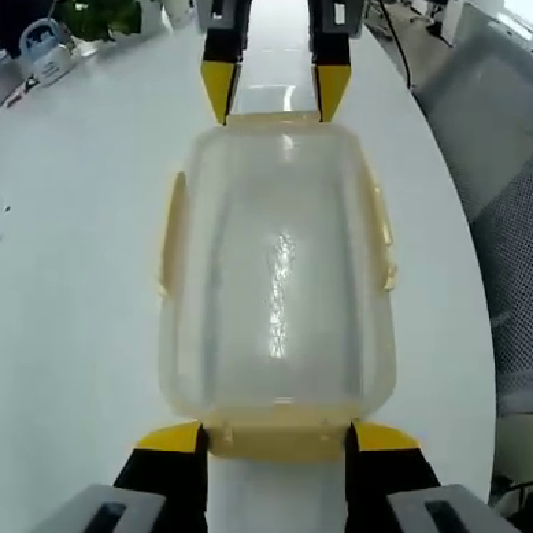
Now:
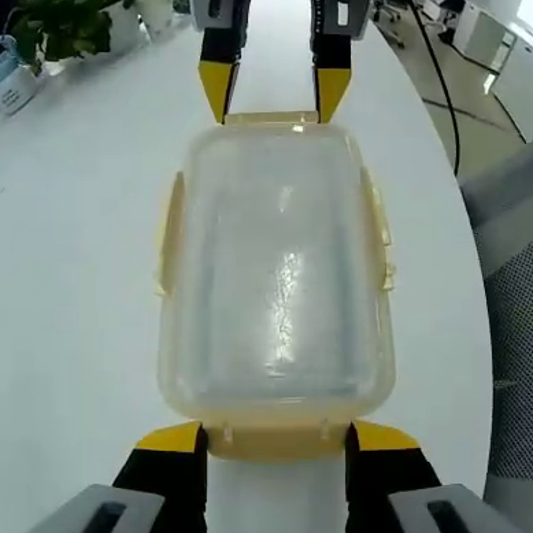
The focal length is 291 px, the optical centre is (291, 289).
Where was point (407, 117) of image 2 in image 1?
[372, 59]
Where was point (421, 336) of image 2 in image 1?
[386, 152]
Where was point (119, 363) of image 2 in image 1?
[164, 178]
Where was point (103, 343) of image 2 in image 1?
[152, 170]
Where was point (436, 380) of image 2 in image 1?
[404, 176]
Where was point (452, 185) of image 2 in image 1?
[405, 89]
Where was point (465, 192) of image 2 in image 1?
[415, 93]
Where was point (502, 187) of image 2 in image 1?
[439, 82]
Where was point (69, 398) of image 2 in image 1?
[112, 212]
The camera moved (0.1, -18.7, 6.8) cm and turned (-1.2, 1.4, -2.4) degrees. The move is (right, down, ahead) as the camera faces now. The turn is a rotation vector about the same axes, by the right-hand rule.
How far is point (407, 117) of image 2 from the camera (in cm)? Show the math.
Match in image 1: (372, 59)
Lens distortion: too large to triangulate
Depth ~ 30.6 cm
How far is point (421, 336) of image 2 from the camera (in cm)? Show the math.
Match in image 1: (386, 152)
Lens distortion: too large to triangulate
Depth ~ 21.0 cm
